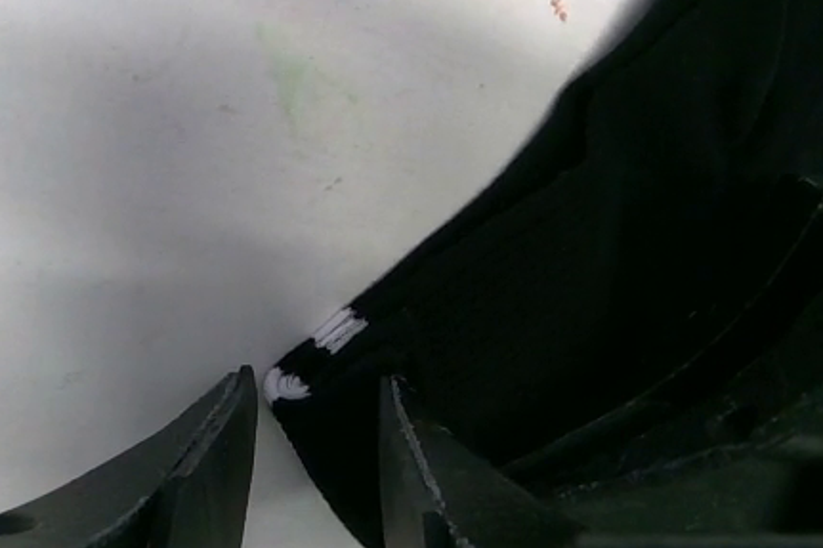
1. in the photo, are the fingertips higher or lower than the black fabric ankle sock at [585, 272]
lower
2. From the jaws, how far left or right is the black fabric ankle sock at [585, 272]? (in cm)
6.4 cm to the right
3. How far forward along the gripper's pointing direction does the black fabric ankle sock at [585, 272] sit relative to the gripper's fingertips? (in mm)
approx. 39 mm
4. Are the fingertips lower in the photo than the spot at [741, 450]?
no
